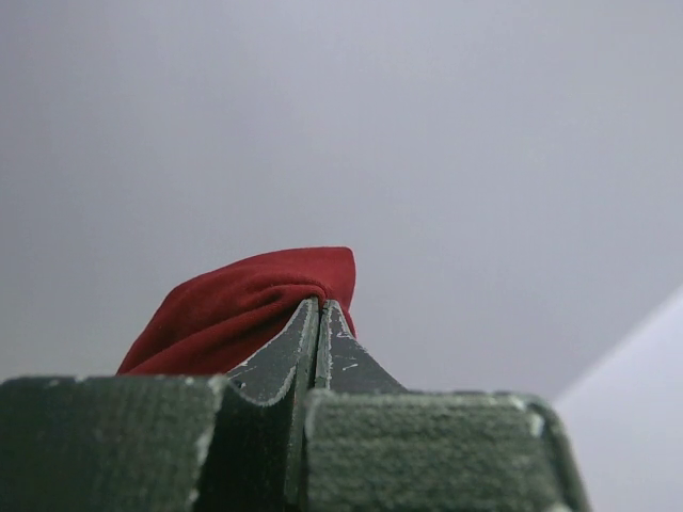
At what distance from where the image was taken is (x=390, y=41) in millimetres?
502

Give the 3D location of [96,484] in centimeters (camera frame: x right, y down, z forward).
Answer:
(-1.7, 1.6, 2.9)

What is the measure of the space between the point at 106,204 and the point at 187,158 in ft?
0.398

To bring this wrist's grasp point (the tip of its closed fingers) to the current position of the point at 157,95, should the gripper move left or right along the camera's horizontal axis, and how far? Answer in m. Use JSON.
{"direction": "left", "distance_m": 0.207}

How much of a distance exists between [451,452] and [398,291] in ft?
2.240

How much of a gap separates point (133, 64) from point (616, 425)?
105.7 cm

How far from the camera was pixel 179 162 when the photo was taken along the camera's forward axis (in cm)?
52.8

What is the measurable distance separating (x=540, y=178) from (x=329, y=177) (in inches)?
13.23

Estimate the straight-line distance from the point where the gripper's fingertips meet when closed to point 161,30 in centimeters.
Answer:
44.5

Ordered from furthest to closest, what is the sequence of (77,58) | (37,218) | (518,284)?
(518,284) → (37,218) → (77,58)

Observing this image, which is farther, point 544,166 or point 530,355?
point 530,355

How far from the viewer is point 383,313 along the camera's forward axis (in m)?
0.724

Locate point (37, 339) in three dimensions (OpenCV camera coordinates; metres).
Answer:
(-0.444, 0.119, 0.607)

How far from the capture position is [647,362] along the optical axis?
2.809ft

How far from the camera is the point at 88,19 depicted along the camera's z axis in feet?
1.418

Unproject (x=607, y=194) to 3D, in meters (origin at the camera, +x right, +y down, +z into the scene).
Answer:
(0.449, -0.108, 0.694)

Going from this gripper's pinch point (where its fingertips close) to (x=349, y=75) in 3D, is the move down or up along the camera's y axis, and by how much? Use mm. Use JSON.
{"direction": "up", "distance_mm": 245}

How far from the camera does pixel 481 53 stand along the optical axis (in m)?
0.533

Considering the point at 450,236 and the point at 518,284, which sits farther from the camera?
the point at 518,284

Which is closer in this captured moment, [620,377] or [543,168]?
[543,168]

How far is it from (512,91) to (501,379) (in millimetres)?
598

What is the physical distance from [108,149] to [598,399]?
1.033 m

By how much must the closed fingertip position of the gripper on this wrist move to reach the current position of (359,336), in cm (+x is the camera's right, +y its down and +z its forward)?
(4.0, 12.0, 59.1)

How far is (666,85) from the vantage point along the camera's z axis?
0.607 metres

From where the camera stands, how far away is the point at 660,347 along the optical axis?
849 millimetres

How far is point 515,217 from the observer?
26.81 inches

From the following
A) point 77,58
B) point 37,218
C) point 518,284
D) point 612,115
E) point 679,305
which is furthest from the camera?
point 679,305
